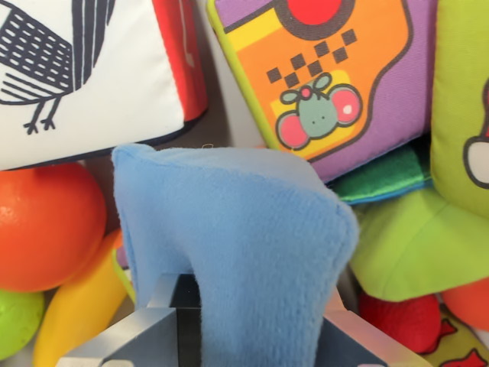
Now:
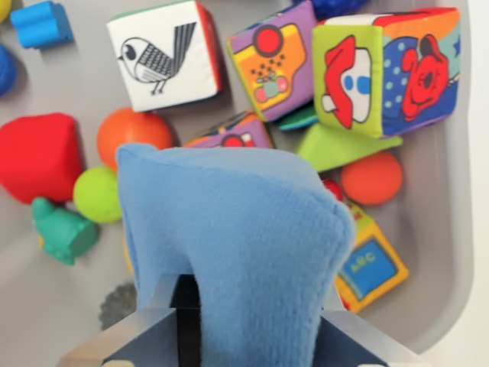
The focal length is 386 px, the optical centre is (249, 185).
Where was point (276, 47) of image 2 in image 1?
[333, 14]
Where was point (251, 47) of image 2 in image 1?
[270, 14]
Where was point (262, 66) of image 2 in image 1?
[297, 60]
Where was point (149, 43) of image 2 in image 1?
[13, 10]
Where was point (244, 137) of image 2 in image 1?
hidden
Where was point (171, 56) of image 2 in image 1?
[69, 40]
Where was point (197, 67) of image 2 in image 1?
[136, 65]
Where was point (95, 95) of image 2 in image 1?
out of view
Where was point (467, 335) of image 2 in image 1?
out of view
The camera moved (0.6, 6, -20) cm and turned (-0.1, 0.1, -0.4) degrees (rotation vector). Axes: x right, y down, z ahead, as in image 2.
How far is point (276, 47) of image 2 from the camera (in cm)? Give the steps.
Same point in image 1: (333, 14)
Lens distortion: small
Without the rotation = (333, 14) rotated by (0.1, -0.1, 0.4) degrees = (334, 14)
Shift in x = 334 - 276 = 58 px
Pixels from centre = 334 - 249 = 85 px
Depth = (focal length * move right - pixels from centre * move ahead) / shift = (386 * 0.6 - 85 * (-20)) / 58 = (231.6 - (-1700)) / 58 = 1931.6 / 58 = 33.3 cm
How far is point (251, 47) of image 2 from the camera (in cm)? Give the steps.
Same point in image 1: (270, 14)
Lens distortion: small
Without the rotation = (270, 14) rotated by (0.1, -0.1, 0.4) degrees = (271, 13)
Shift in y = 13 - 47 = -34 px
Pixels from centre = 13 - 185 = -172 px
Depth = (focal length * move down - pixels from centre * move ahead) / shift = (386 * 6 - (-172) * (-20)) / (-34) = (2316 - 3440) / (-34) = -1124 / (-34) = 33.1 cm
